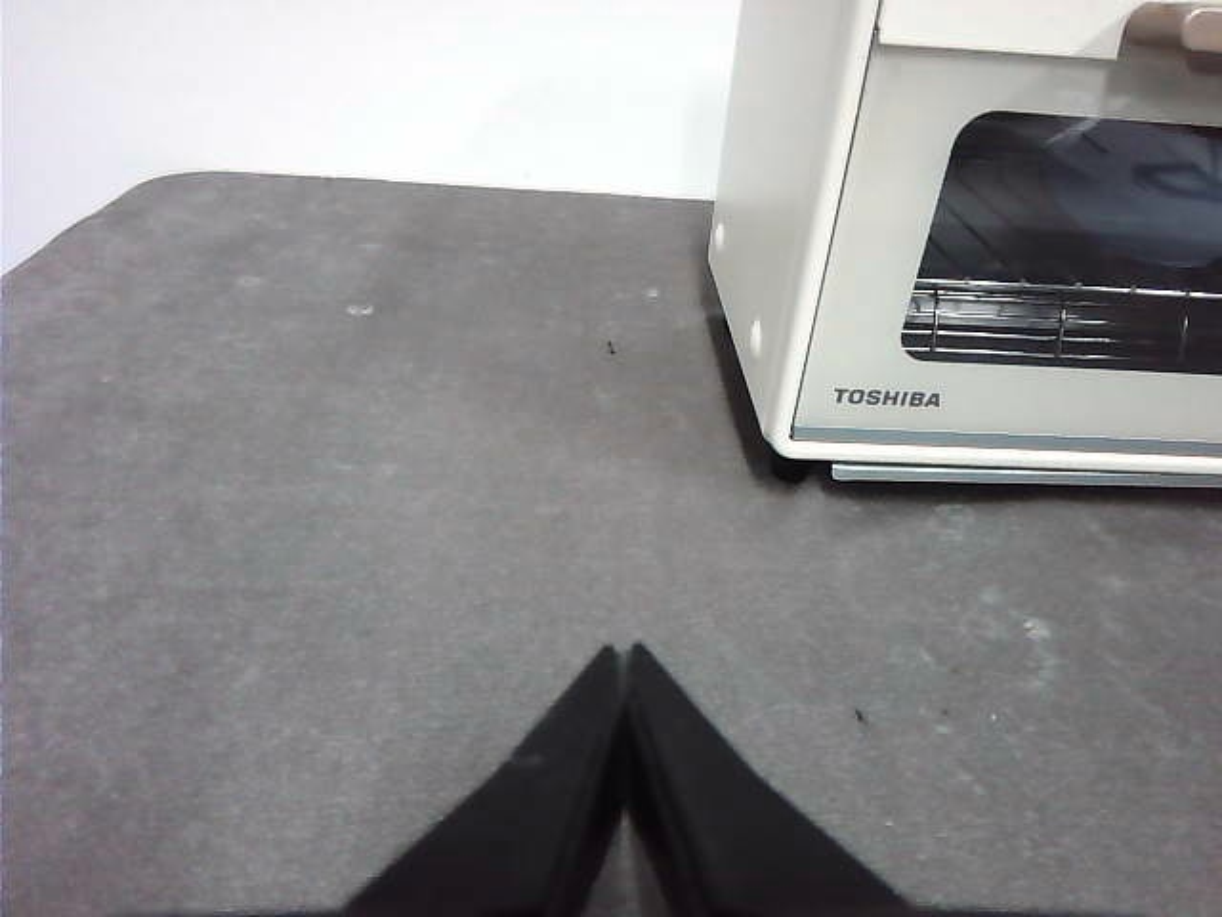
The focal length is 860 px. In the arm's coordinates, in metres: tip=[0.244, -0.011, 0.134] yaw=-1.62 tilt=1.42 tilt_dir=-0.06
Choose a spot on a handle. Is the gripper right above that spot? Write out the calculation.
Handle: pixel (1173, 29)
Going straight down, the gripper lands: below the picture
Error right in the picture ≈ 0.147 m
Error up in the picture ≈ 0.171 m
Picture right, in the arm's axes = (cos(yaw), sin(yaw)) = (cos(-1.62), sin(-1.62)) = (-0.049, -0.999)
Picture up, in the arm's axes = (-sin(yaw), cos(yaw)) = (0.999, -0.049)
Move = error right × picture right + error up × picture up = 0.147 × (-0.049, -0.999) + 0.171 × (0.999, -0.049) = (0.164, -0.155) m
Goal = tip + move = (0.244, -0.011) + (0.164, -0.155) = (0.408, -0.166) m
Distance to move = √(0.164² + (-0.155)²) = 0.226 m
Lined up (within 0.02 m)? 0.226 ≥ 0.02, so no
